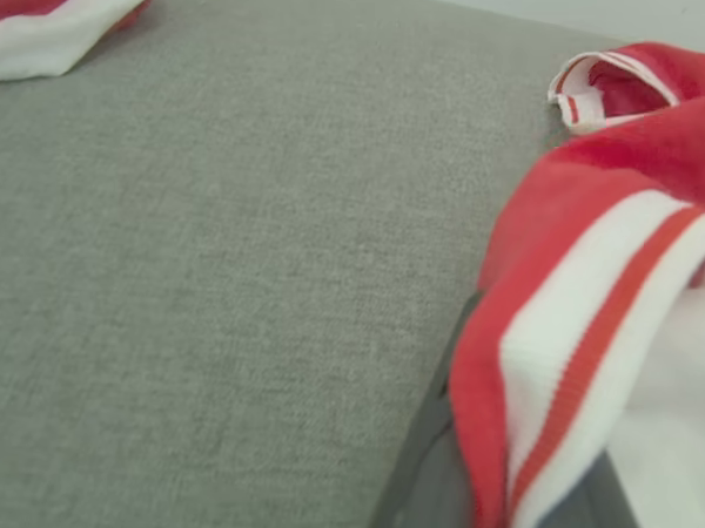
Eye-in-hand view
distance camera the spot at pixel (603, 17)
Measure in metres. Estimated at 0.521 m.
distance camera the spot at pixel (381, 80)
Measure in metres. Estimated at 0.268 m.
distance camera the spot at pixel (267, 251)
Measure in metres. Estimated at 0.187 m.
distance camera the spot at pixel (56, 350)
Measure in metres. Estimated at 0.164 m.
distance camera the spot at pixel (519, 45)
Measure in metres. Estimated at 0.321 m.
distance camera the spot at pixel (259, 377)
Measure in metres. Estimated at 0.158 m.
